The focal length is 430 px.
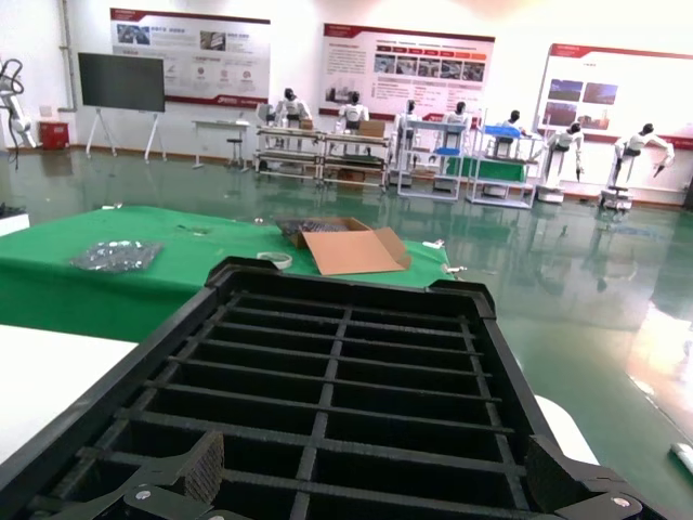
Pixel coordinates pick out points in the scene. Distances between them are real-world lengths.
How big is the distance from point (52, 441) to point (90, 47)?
25.409ft

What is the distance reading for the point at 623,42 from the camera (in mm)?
5606

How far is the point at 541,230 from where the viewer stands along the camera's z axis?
4888 mm

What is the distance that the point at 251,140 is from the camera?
637.2 centimetres

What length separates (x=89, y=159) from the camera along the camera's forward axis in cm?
610.4

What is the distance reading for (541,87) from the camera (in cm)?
588.7

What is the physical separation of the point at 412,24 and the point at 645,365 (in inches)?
210.18

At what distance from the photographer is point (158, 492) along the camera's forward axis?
98 mm

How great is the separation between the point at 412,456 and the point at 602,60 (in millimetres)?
6950

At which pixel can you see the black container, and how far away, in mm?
[335,378], 387 mm

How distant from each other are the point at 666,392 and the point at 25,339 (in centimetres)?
260.7

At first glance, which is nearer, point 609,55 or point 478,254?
point 478,254

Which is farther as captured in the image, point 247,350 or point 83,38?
point 83,38

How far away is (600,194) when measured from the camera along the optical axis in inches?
237.44

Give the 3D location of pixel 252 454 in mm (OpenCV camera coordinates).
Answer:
(-68, 136, 300)

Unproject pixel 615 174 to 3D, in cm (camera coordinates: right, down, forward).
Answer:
(367.5, -121.0, 578.9)

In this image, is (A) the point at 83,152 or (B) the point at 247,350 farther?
(A) the point at 83,152

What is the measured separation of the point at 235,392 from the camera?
0.367m
